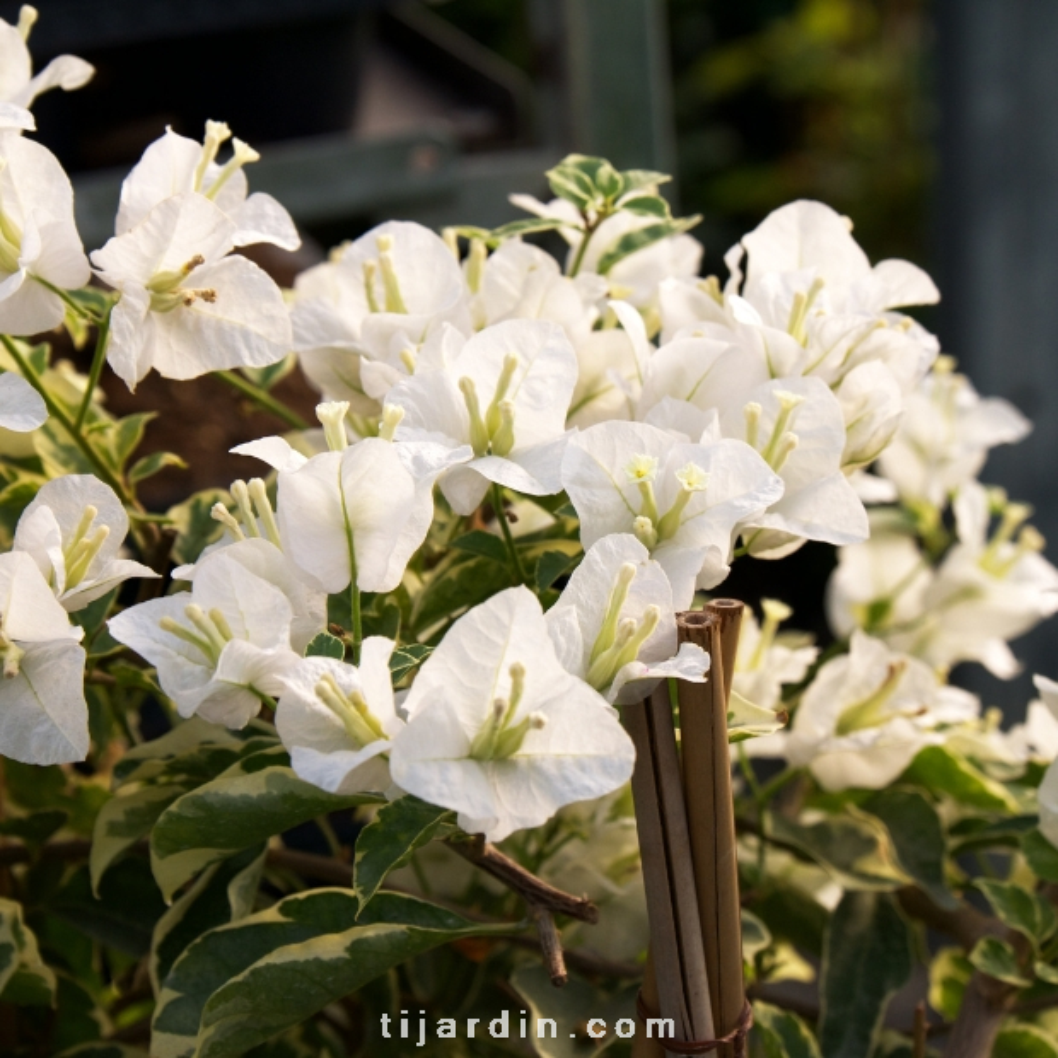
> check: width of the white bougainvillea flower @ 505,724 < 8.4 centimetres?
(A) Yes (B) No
(A)
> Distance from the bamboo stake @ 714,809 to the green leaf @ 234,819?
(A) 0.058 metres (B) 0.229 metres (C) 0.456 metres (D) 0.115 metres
(D)
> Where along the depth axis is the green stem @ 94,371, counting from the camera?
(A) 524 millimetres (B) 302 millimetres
(A)
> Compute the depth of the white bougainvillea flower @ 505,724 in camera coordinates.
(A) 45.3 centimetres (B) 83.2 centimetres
(A)
